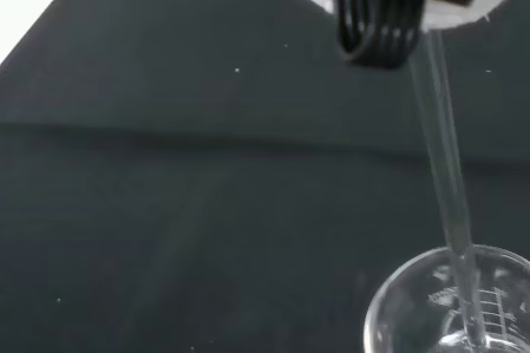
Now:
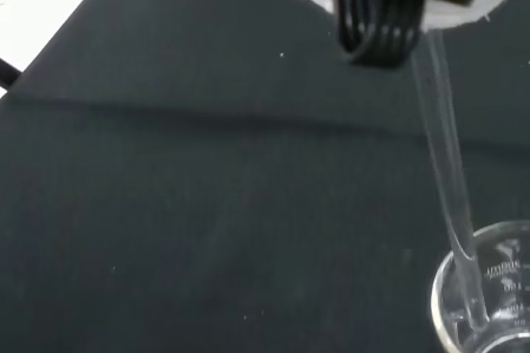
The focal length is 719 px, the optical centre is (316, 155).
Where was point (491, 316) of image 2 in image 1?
[438, 343]
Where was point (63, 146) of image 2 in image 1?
[12, 172]
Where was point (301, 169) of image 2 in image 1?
[255, 189]
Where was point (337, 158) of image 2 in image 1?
[291, 176]
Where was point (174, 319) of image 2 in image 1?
[121, 352]
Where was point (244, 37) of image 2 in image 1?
[199, 52]
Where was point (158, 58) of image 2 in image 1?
[112, 77]
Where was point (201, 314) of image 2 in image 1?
[149, 346]
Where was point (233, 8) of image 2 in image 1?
[188, 23]
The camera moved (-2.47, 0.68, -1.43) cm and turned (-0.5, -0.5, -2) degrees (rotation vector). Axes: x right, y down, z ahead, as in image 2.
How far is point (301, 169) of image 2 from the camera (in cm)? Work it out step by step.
Same point in image 1: (255, 189)
Lens distortion: small
Corrected for the turn = (255, 189) rotated by (0.5, 0.5, 2) degrees = (260, 181)
Shift in x = 260 − 301 = -41 px
Pixels from centre = 260 − 316 = -56 px
Depth = (focal length × move right − pixels from centre × move ahead) / shift = (719 × (-2.47) − (-56) × (-1.43)) / (-41) = (-1775.93 − 80.08) / (-41) = -1856.01 / (-41) = 45.3 cm
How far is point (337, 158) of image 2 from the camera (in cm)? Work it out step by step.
Same point in image 1: (291, 176)
Lens distortion: small
Corrected for the turn = (291, 176) rotated by (0.5, 0.5, 2) degrees = (297, 169)
Shift in x = 297 − 337 = -40 px
Pixels from centre = 297 − 316 = -19 px
Depth = (focal length × move right − pixels from centre × move ahead) / shift = (719 × (-2.47) − (-19) × (-1.43)) / (-40) = (-1775.93 − 27.17) / (-40) = -1803.1 / (-40) = 45.1 cm
